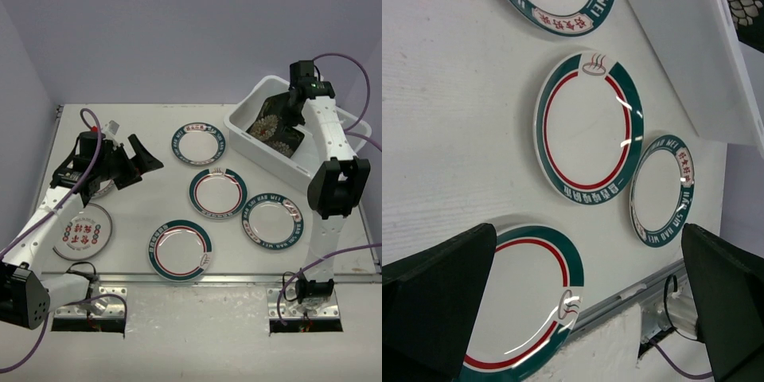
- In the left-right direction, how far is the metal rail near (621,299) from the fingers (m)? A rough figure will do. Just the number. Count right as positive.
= 0.04
